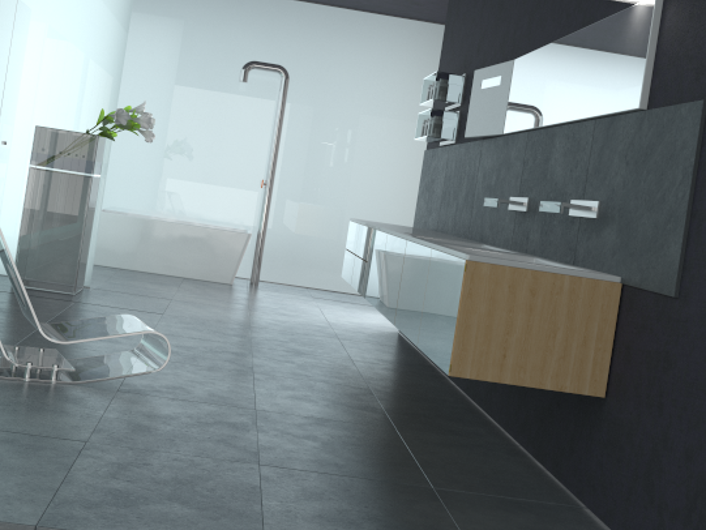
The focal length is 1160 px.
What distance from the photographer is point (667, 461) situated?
4575mm

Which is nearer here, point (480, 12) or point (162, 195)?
point (480, 12)

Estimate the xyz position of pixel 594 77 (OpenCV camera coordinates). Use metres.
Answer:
(1.28, -0.99, 6.09)

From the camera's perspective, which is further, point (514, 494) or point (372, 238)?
point (372, 238)

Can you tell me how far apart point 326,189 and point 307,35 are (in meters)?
2.07

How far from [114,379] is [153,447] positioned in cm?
132

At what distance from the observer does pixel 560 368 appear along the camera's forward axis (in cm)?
532

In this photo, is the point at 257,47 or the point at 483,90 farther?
the point at 257,47

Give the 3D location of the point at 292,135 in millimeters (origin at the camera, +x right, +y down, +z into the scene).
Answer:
(-801, -1734, 15351)

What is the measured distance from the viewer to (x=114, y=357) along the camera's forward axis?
7072 mm

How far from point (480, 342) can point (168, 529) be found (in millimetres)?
1771

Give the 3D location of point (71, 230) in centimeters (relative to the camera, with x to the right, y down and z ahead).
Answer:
(-259, -32, 1061)

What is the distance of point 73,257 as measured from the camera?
419 inches

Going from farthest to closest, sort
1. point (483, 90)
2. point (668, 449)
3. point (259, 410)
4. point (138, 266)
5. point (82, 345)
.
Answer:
point (138, 266), point (483, 90), point (82, 345), point (259, 410), point (668, 449)

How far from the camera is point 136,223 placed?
14065 mm

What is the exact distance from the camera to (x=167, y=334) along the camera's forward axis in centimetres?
902

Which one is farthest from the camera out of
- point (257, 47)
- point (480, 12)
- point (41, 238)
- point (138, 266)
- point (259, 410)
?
point (257, 47)

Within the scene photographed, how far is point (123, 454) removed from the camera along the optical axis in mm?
5091

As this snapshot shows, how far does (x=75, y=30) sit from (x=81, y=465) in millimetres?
7345

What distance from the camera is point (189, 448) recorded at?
5.40m

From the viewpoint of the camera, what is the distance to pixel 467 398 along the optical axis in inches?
321

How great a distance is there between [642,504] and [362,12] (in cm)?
1147

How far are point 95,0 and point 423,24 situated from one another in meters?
5.46
